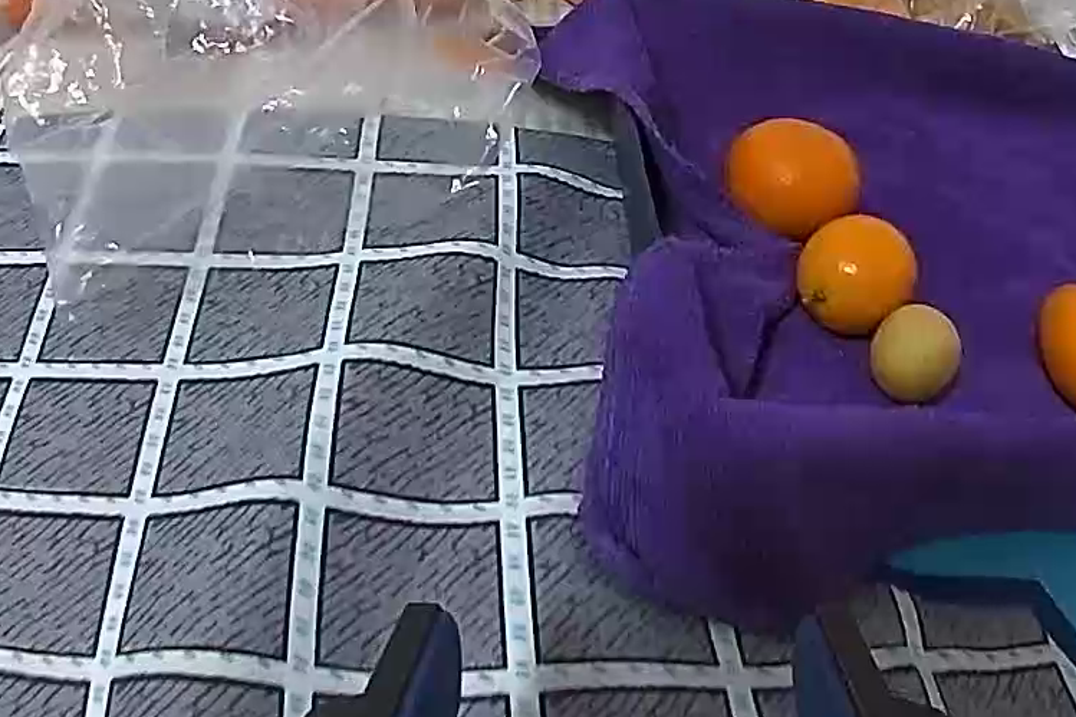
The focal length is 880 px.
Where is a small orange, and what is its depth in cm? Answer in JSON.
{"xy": [859, 270], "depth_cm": 21.9}
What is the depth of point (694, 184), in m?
0.242
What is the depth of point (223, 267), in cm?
21.9
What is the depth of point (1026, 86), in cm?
33.2
